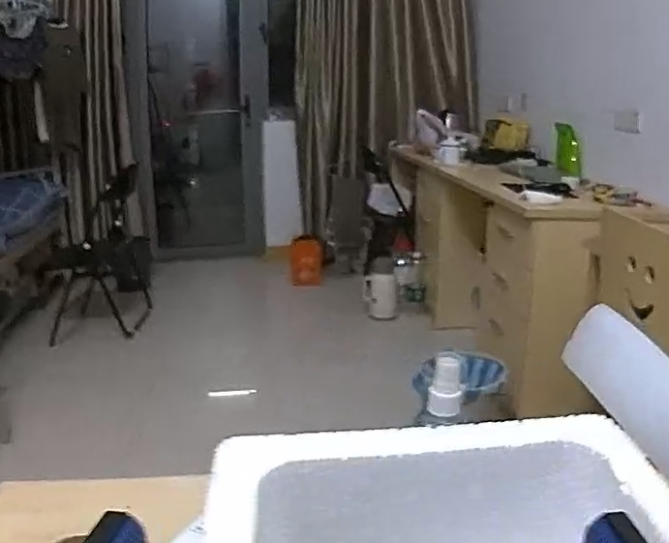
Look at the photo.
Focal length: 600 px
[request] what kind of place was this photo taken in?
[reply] a dorm-style room
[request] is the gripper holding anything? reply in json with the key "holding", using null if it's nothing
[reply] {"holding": null}
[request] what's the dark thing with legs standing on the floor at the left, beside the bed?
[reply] a folding chair
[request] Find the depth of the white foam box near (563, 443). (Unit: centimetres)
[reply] 23 centimeters.
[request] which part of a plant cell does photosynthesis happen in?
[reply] the chloroplast
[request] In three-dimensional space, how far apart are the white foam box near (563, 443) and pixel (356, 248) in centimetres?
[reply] 304 centimeters.
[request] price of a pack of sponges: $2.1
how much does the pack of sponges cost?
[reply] $2.1
